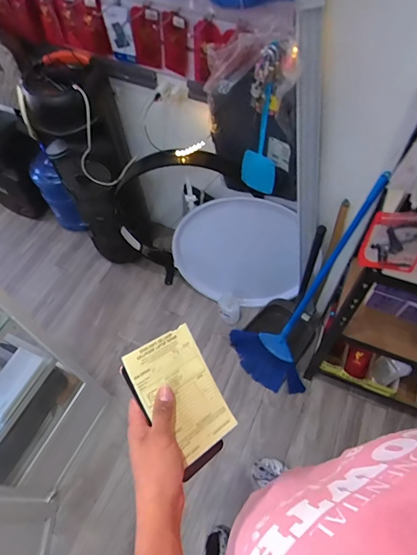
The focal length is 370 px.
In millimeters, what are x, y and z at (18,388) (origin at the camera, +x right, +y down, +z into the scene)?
(-495, 289, 962)

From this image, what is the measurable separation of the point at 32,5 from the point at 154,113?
45.4 cm

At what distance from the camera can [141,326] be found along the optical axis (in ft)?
5.452

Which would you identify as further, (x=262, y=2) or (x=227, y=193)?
(x=227, y=193)

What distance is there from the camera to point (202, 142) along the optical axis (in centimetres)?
120.7

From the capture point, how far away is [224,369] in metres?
1.625

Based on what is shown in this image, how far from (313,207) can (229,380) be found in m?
0.756

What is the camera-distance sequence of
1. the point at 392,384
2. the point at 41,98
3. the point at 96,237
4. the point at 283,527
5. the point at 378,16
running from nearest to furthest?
the point at 283,527
the point at 378,16
the point at 41,98
the point at 392,384
the point at 96,237

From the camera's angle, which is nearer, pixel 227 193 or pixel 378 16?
pixel 378 16

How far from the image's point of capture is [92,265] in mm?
1829

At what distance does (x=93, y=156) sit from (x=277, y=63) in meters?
0.642

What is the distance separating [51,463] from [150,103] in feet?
4.248

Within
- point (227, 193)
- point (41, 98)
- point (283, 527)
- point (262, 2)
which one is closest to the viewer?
point (283, 527)

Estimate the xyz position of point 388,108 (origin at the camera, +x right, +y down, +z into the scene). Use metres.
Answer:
(0.442, -0.416, 0.908)

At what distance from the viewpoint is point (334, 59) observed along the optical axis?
30.78 inches

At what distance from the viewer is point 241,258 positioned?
1519 millimetres

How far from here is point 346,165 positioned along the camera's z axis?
1192 mm

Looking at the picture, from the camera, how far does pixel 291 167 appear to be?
45.95 inches

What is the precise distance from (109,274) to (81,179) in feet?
1.626

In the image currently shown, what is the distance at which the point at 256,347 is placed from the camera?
147.6 centimetres

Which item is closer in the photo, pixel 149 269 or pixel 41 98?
pixel 41 98

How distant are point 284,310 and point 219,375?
405 mm

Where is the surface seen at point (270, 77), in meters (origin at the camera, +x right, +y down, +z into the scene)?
(0.152, -0.494, 0.911)
